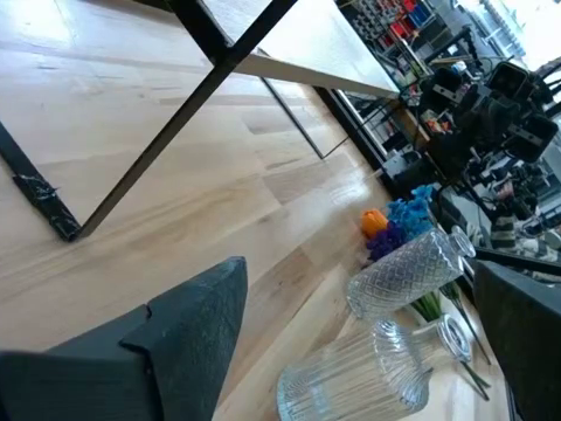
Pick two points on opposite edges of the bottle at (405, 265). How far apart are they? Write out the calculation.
Real span ≈ 5.4 cm
Endpoints: (397, 249), (421, 295)
Span in pixels = √((421 - 397)² + (295 - 249)²) = 52 px
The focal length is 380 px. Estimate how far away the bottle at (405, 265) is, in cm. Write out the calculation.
Depth = focal length × real span / span in pixels = 380 × 5.4 / 52 = 39.5 cm
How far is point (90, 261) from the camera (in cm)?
21.3
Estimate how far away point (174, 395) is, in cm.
6.7
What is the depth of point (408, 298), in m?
0.41
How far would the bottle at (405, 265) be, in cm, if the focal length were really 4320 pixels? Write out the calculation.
Depth = focal length × real span / span in pixels = 4320 × 5.4 / 52 = 448.6 cm
